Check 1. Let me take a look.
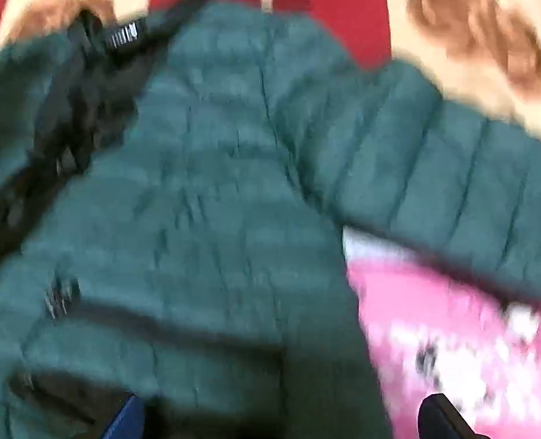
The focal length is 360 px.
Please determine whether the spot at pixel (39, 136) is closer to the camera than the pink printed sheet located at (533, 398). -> No
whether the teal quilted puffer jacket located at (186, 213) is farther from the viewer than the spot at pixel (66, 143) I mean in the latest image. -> No
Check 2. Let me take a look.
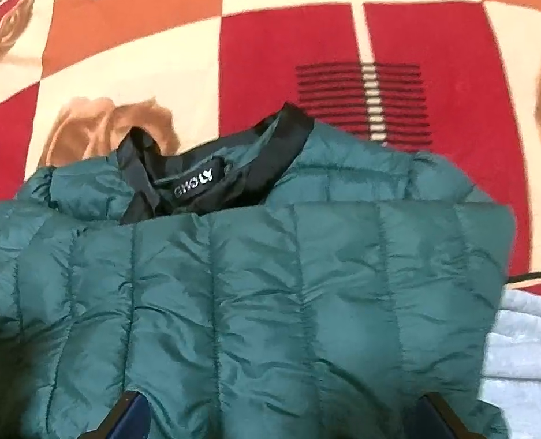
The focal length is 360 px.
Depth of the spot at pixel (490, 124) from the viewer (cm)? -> 26.3
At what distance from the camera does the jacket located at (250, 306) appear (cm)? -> 18.4
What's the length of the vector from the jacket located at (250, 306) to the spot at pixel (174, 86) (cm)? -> 24.7
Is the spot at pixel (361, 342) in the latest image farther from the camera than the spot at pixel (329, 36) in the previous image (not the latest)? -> No
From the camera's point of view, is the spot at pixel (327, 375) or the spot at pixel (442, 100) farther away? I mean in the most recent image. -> spot at pixel (442, 100)
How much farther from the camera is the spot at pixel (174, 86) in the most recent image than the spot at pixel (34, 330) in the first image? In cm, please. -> 20.1
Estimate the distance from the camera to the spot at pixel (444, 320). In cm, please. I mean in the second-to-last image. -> 21.0
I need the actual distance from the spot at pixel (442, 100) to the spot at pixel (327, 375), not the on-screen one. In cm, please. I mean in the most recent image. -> 25.0
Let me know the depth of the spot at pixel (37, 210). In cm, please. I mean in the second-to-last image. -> 20.8
